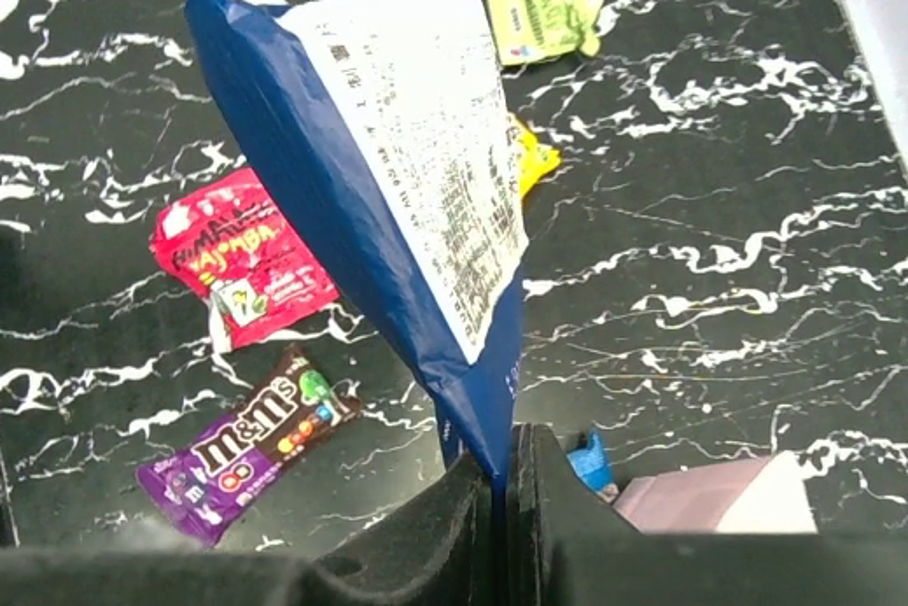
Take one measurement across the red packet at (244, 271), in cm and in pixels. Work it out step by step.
Physical span: about 10.3 cm
Edges: (193, 194), (282, 328)
Span in the image = sqrt((282 - 193)^2 + (328 - 194)^2) = 161 px
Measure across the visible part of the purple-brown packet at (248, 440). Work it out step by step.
Physical span: about 12.0 cm
Edges: (166, 516), (321, 374)
Span in the image = sqrt((321 - 166)^2 + (516 - 374)^2) = 210 px
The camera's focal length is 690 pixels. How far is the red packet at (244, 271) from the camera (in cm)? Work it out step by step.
Distance from the camera = focal length * physical span / span in the image = 690 * 10.3 / 161 = 44.1 cm
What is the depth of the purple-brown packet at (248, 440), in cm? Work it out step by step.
Distance from the camera = focal length * physical span / span in the image = 690 * 12.0 / 210 = 39.4 cm
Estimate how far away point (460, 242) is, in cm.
11.3
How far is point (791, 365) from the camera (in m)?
0.535
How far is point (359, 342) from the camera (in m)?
0.460
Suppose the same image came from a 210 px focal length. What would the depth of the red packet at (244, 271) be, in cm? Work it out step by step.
Distance from the camera = focal length * physical span / span in the image = 210 * 10.3 / 161 = 13.4 cm
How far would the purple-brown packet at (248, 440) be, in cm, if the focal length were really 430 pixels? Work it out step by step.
Distance from the camera = focal length * physical span / span in the image = 430 * 12.0 / 210 = 24.6 cm
